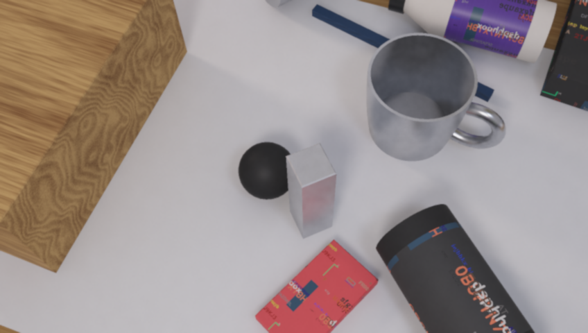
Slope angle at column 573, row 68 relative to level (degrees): 0
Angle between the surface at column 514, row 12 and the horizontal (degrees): 21
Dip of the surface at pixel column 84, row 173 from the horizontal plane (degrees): 90
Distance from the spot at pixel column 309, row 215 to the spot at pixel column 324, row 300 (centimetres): 6
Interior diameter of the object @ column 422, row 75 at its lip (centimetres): 7
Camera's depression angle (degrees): 62
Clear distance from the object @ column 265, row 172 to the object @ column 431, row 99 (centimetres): 7
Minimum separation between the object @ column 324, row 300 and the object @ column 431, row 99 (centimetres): 8
